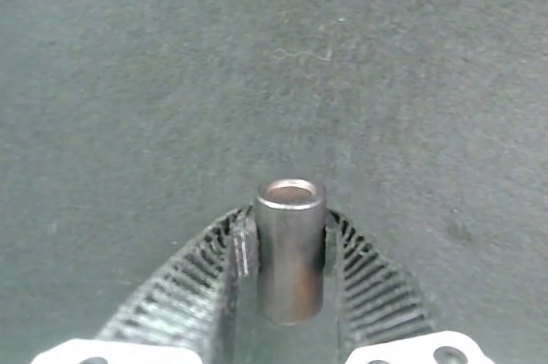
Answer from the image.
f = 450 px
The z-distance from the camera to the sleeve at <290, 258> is 120mm.
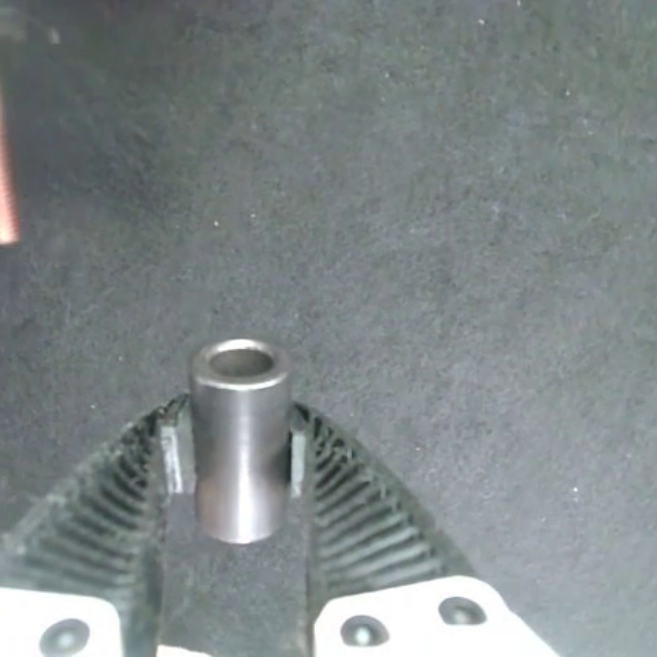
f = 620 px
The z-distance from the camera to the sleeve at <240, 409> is 112mm.
